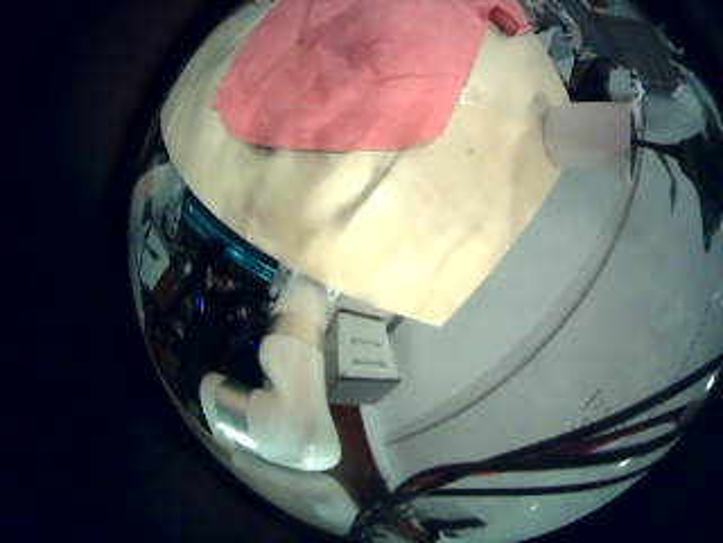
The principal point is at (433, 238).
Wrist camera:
The image puts the spot at (396, 342) at a depth of 1153 mm.
The spot at (529, 96) appears at a camera distance of 276 mm.
By my estimate, the spot at (514, 317) is 723 mm from the camera.
From where the picture was taken, the spot at (376, 231) is about 276 mm away.
Relative to the camera, the spot at (396, 374) sits at a depth of 898 mm.
Measured from the camera, the spot at (407, 204) is 280 mm away.
